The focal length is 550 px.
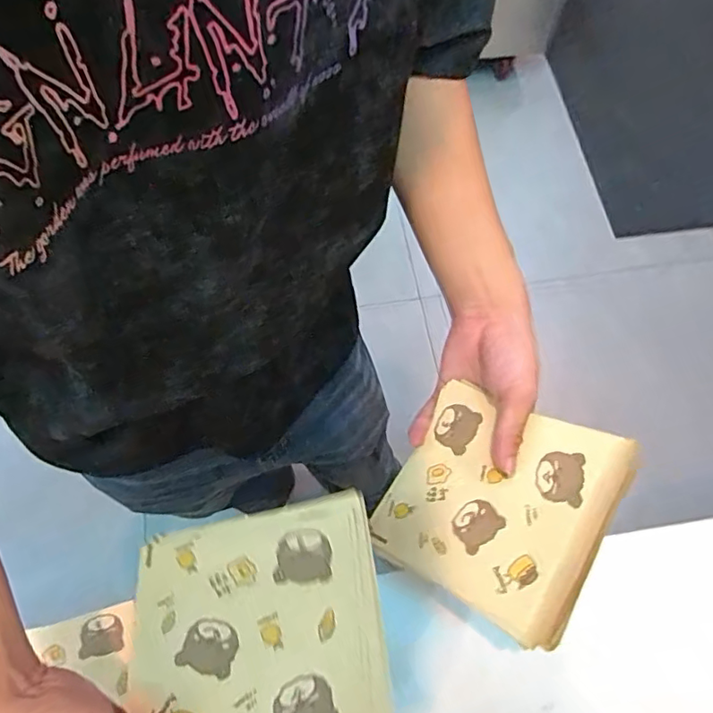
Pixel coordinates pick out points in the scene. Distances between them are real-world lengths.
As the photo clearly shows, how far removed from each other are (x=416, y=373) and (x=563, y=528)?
1.096 metres

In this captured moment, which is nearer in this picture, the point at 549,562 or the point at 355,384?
the point at 549,562

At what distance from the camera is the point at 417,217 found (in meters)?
0.433

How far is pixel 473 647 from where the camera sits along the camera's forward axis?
1.469 ft

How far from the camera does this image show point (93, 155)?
0.223m

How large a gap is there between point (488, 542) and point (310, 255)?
231mm

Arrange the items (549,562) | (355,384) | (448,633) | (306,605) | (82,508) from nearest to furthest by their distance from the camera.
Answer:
1. (306,605)
2. (549,562)
3. (448,633)
4. (355,384)
5. (82,508)

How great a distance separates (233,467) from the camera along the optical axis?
0.580 meters

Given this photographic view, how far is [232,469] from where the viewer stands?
0.585 meters

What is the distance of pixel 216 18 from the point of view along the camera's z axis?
201 mm

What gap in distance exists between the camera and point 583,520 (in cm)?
37.2

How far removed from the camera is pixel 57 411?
323mm

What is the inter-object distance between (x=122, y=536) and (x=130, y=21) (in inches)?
47.24

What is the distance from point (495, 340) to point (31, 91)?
0.321 m

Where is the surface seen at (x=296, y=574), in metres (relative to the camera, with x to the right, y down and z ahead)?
(-0.038, 0.135, 0.330)

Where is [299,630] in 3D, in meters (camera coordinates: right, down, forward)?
(-0.034, 0.162, 0.313)

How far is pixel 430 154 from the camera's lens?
413 millimetres

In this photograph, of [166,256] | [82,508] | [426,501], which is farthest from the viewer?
[82,508]

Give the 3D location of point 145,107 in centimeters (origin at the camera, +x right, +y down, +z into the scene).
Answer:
(-8.4, -9.7, 21.9)

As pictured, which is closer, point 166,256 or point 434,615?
point 166,256

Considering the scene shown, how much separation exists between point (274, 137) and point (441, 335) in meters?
1.281

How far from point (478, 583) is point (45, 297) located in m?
0.318

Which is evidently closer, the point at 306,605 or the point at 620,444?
the point at 306,605
